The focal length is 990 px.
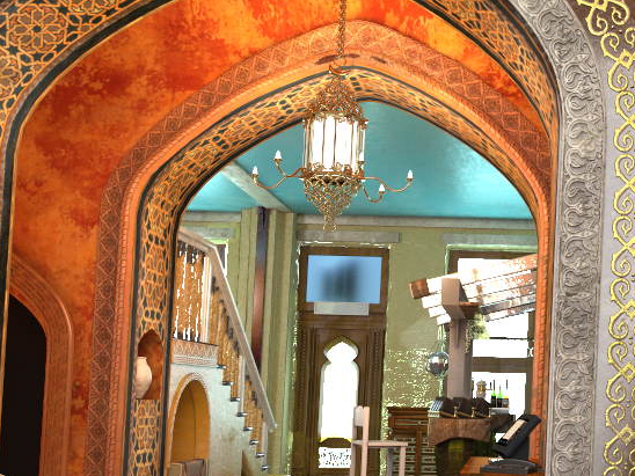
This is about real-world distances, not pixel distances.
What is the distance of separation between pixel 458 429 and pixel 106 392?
3.28 metres

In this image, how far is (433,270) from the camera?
1644 cm

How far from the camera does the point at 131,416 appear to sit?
9.14m

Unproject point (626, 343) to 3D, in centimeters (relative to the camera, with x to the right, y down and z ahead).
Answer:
(166, 56, 514)

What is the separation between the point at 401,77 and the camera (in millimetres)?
8931

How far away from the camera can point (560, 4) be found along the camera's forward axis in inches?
213

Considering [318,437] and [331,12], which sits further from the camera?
[318,437]

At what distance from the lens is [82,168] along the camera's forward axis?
9.37 meters

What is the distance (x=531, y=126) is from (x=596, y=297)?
12.4 ft

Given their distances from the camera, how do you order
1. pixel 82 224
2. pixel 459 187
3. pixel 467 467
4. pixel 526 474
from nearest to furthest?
1. pixel 526 474
2. pixel 467 467
3. pixel 82 224
4. pixel 459 187

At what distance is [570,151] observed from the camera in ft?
17.3

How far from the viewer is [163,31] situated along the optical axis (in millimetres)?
9313

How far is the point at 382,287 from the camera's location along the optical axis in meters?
16.7

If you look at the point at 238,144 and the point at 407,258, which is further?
the point at 407,258

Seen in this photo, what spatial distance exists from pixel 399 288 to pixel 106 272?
8.01 m

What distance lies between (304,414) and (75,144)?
8.30 meters

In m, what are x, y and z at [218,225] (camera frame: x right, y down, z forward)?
(-1.61, -0.18, 17.25)

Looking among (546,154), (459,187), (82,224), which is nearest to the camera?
(546,154)

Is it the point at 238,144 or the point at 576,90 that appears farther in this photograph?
the point at 238,144

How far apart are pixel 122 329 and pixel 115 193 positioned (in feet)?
3.94

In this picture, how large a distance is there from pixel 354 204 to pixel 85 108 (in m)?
6.94

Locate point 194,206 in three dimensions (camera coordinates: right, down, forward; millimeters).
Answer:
(-1962, -466, 16911)

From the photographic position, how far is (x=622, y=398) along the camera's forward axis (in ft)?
16.7
